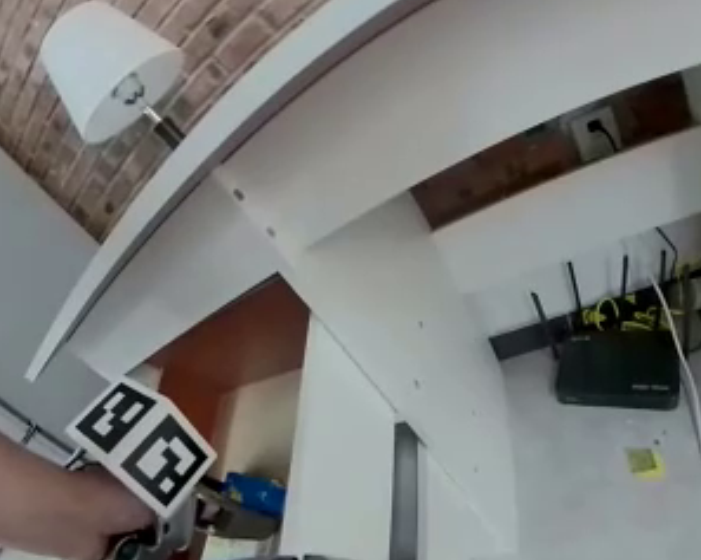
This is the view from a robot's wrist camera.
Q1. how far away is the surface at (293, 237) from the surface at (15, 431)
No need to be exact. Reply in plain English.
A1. 29 inches or so.

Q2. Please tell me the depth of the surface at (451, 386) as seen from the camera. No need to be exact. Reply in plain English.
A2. 18 inches, roughly.

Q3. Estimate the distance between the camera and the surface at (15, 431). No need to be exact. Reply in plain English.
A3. 19 inches from the camera.

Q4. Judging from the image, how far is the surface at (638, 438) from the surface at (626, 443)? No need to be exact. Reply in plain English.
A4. roughly 1 inch

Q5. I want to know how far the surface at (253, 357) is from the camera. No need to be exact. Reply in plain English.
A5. The depth is 16 inches.

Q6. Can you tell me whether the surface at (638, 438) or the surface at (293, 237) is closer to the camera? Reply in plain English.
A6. Going with the surface at (293, 237).

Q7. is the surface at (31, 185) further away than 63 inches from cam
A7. No

